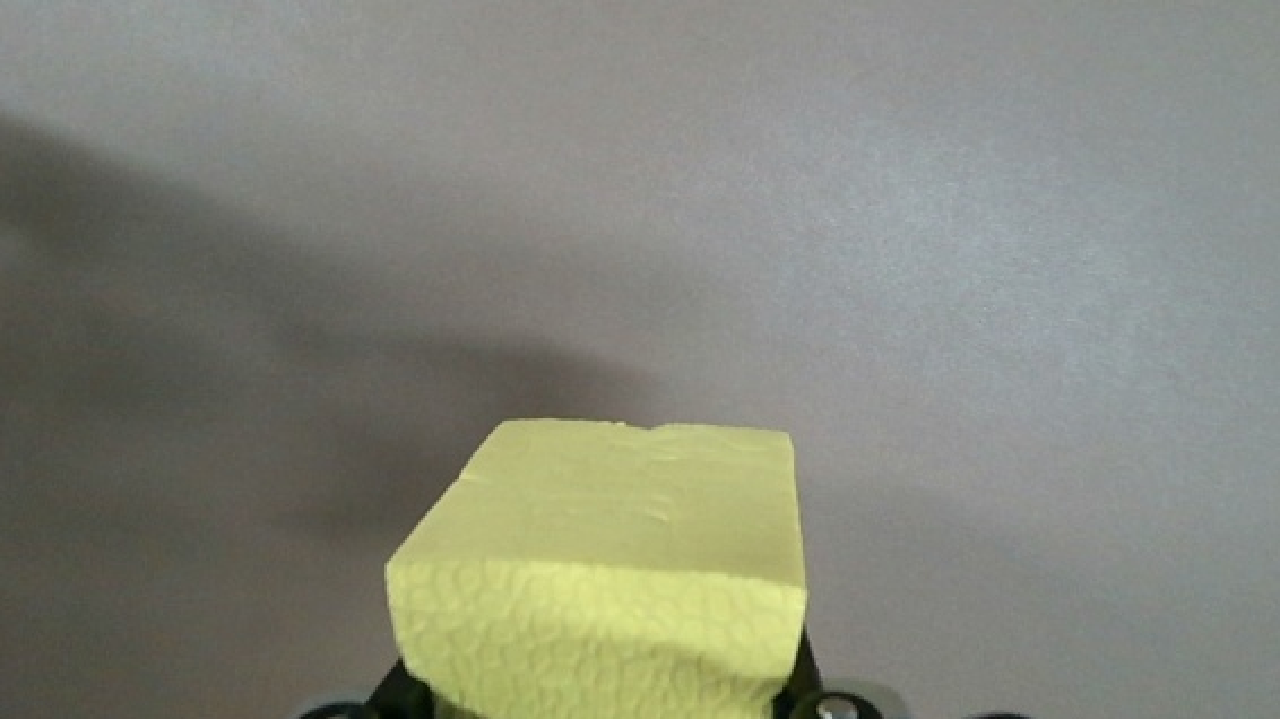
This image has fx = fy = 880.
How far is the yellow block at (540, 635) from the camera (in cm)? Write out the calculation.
Actual size ~ 5.6 cm
Opposite edges: (396, 635), (799, 635)
Size in pixels = 799 - 396 = 403 px
Distance = focal length * actual size / size in pixels = 880 * 5.6 / 403 = 12.2 cm
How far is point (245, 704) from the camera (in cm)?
28.0
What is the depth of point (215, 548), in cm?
27.6
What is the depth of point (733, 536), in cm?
12.9
